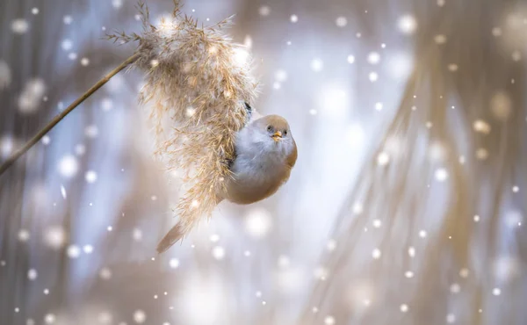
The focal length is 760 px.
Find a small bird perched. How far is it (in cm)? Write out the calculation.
Location: (252, 165)
Edge pixels: (162, 251), (287, 123)
Span in pixels = √((287 − 162)² + (251 − 123)²) = 179 px
Real span ≈ 13.0 cm
Depth = focal length × real span ÷ span in pixels = 760 × 13.0 ÷ 179 = 55.2 cm
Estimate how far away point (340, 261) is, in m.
0.670
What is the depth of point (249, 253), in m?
0.671
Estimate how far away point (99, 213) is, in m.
0.662
